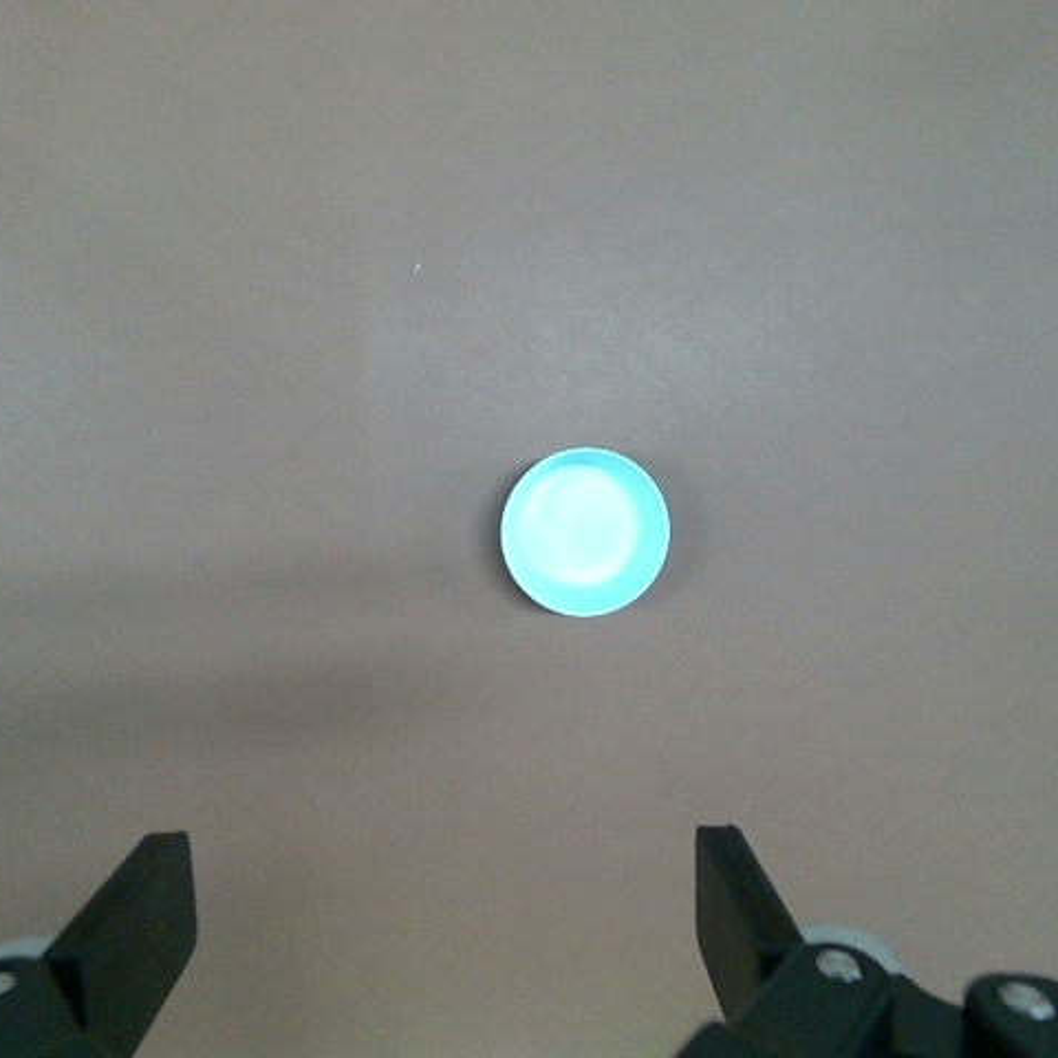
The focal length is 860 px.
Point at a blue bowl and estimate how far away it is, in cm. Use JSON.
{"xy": [587, 530], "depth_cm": 64.5}
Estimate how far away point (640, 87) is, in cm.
61.4
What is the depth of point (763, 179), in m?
0.62
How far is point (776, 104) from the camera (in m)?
0.62
